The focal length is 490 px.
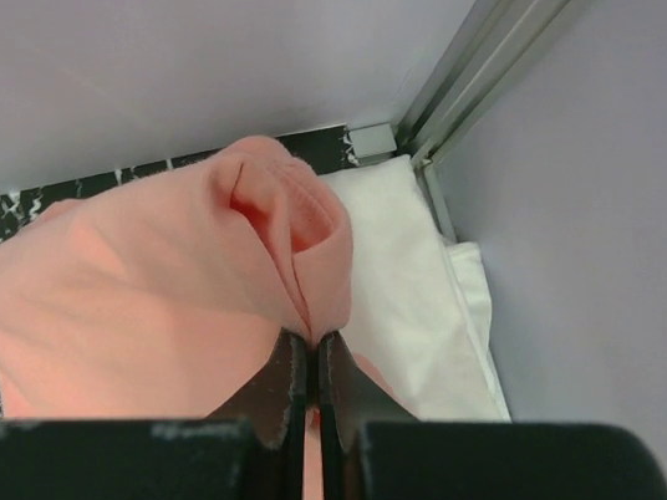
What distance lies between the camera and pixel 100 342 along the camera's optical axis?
16.7 centimetres

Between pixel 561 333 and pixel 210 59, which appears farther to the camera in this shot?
pixel 561 333

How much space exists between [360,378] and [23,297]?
0.134m

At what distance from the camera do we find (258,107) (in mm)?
297

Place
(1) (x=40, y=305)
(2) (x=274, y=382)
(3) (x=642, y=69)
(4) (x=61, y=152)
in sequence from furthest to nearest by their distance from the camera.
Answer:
(4) (x=61, y=152), (3) (x=642, y=69), (1) (x=40, y=305), (2) (x=274, y=382)

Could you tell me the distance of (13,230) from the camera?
0.304 meters

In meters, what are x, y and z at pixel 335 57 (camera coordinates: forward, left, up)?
(0.264, -0.001, 0.102)

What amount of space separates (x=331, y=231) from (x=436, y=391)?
186 mm

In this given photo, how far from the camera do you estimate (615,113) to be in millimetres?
208

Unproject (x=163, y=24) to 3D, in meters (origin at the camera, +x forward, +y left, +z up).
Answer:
(0.201, 0.070, 0.093)

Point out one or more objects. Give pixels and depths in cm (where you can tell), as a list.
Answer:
- white t-shirt (413, 291): 31.0 cm
- salmon-pink t-shirt (164, 291)

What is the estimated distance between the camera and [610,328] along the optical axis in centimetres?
23.8

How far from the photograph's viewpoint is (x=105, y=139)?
28.3 centimetres

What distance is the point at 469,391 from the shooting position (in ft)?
0.961

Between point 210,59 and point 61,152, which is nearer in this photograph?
point 210,59

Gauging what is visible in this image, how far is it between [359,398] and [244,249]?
60 mm

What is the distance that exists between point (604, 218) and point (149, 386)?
20.8 cm

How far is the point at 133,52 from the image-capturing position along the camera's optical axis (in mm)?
214
